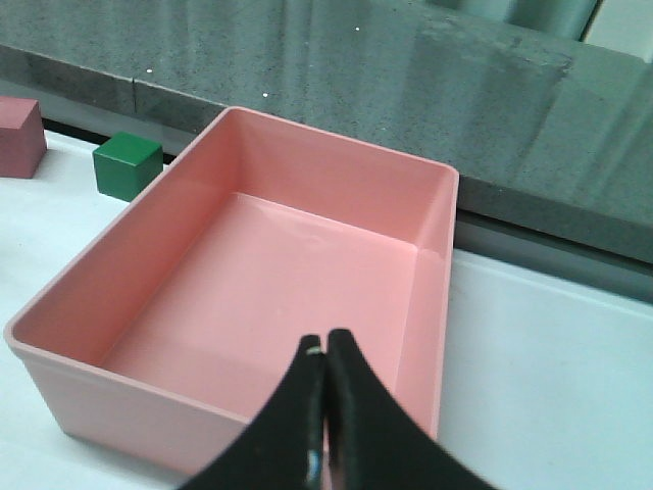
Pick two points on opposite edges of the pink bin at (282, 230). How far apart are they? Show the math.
Actual size ≈ 24.8 cm
Opposite edges: (56, 277), (445, 310)
Size in the image = √((445 - 56)² + (310 - 277)²) = 390 px
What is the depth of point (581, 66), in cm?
84.8
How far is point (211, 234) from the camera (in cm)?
50.0
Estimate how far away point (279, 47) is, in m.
0.675
